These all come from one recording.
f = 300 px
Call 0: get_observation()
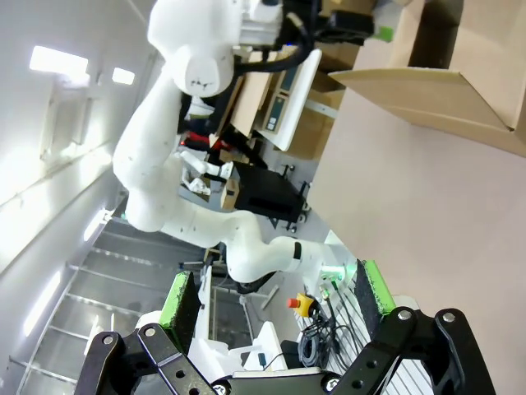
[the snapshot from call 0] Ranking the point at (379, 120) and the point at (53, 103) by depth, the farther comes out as the point at (53, 103).
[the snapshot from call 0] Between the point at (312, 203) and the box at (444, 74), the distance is 760 mm.
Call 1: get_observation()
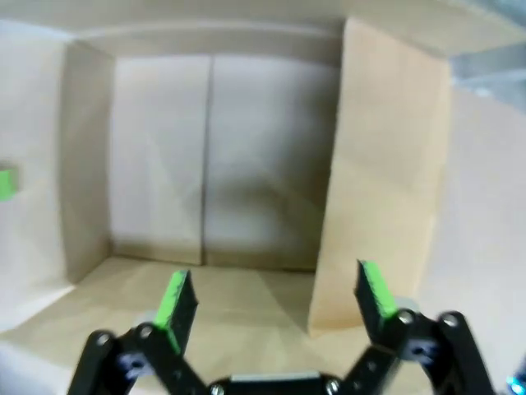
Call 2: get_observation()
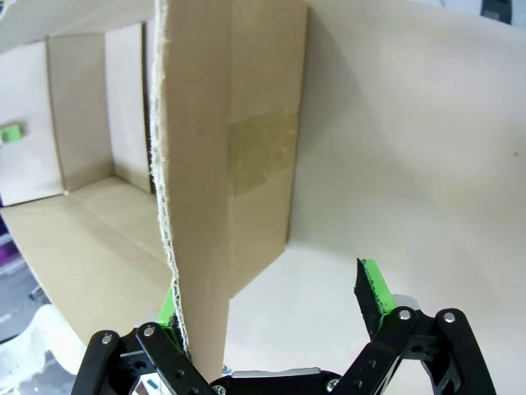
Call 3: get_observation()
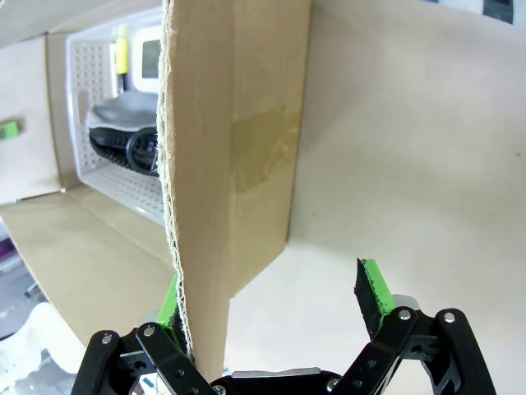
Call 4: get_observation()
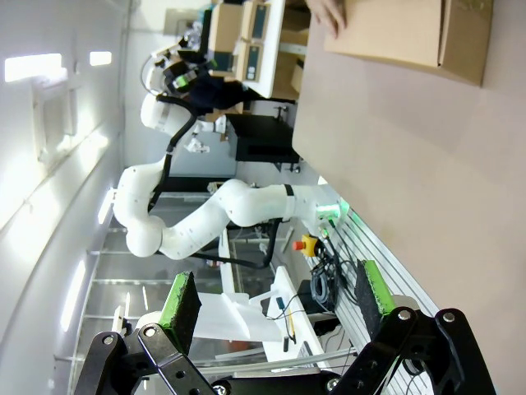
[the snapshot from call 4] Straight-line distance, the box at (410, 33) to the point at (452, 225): 293 mm.
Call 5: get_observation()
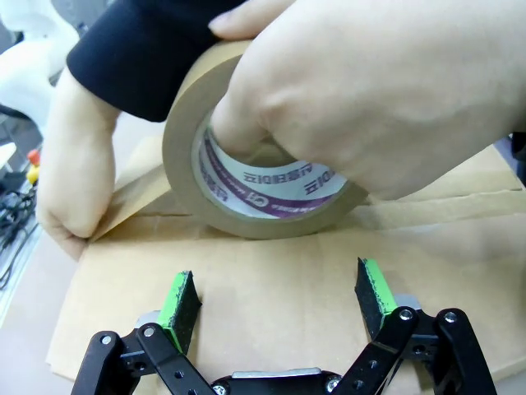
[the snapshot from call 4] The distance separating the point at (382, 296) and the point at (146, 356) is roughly 90 mm.
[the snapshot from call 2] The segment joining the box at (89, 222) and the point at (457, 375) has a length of 373 mm.
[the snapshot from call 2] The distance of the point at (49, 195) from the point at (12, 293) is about 4701 mm.
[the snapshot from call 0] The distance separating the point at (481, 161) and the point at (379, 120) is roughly 356 mm.
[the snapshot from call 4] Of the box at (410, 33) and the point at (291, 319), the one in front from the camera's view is the box at (410, 33).
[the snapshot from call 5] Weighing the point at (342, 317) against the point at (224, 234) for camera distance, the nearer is the point at (342, 317).
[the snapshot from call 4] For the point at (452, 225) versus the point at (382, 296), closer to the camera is the point at (382, 296).
